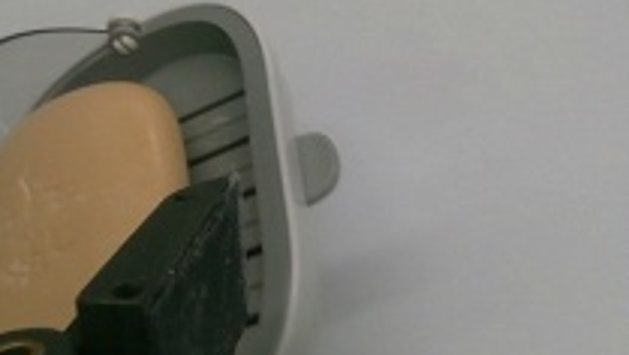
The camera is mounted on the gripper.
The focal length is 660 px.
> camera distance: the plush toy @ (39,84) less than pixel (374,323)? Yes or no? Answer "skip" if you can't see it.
skip
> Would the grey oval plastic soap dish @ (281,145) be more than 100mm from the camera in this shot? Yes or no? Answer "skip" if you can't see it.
Yes.
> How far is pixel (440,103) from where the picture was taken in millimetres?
244
